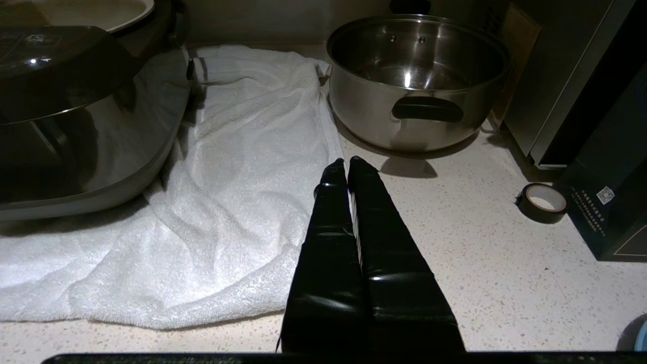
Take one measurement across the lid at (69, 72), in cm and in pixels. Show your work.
Actual span ≈ 7.1 cm
Edges: (69, 26), (70, 108)
Span in the image = √((70 − 69)² + (108 − 26)²) = 82 px
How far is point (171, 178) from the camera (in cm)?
40.6
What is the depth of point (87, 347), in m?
0.278
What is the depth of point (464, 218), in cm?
37.4
